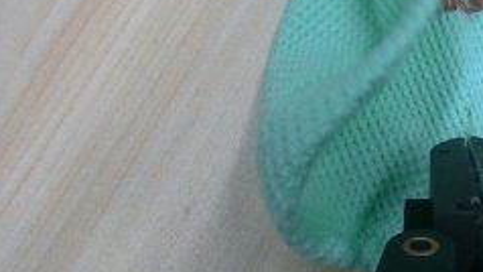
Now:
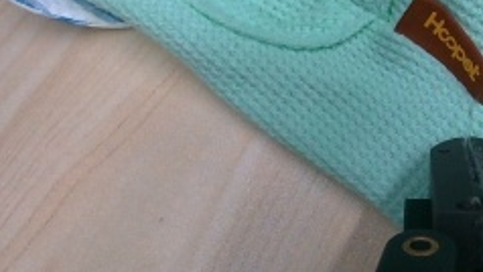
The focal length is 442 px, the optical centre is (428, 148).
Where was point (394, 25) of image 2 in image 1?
out of view
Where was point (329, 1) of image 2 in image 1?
out of view
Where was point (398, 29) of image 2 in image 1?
out of view
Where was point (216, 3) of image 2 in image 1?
out of view
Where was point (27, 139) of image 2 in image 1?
out of view
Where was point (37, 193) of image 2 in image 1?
out of view
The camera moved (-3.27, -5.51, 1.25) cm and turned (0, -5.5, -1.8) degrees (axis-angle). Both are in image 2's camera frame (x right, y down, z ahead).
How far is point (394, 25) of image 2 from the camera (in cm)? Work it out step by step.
Same point in image 1: out of view, so can't triangulate
Depth ≈ 10.1 cm
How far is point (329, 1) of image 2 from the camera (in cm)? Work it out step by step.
Same point in image 1: out of view, so can't triangulate
Depth ≈ 10.3 cm
